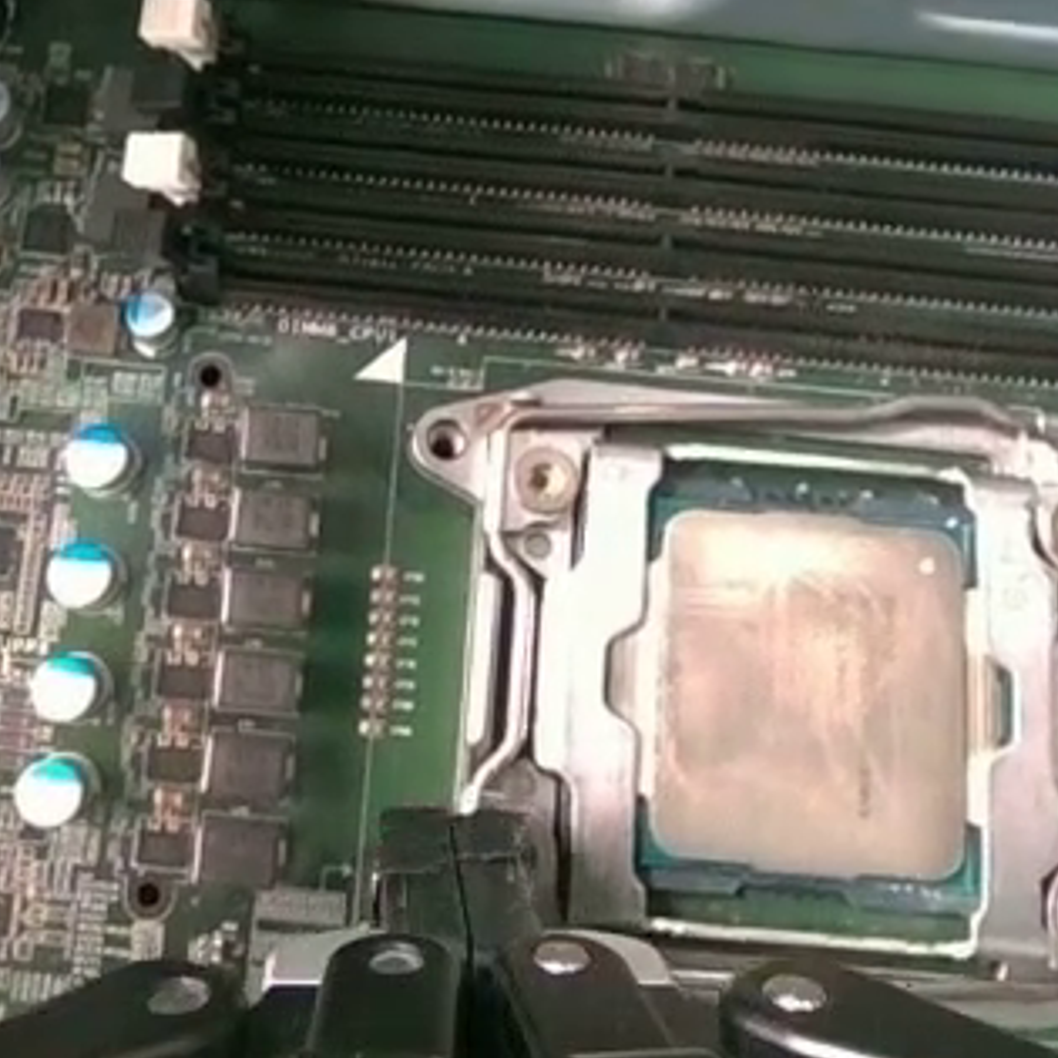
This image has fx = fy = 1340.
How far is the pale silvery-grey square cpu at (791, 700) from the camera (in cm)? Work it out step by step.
Actual size ≈ 4.4 cm
Edges: (786, 874), (798, 511)
Size in pixels = √((798 − 786)² + (874 − 511)²) = 363 px
Depth = focal length × actual size ÷ size in pixels = 1340 × 4.4 ÷ 363 = 16.2 cm
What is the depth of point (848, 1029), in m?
0.10
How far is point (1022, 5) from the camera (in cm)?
18.1
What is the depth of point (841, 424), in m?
0.18
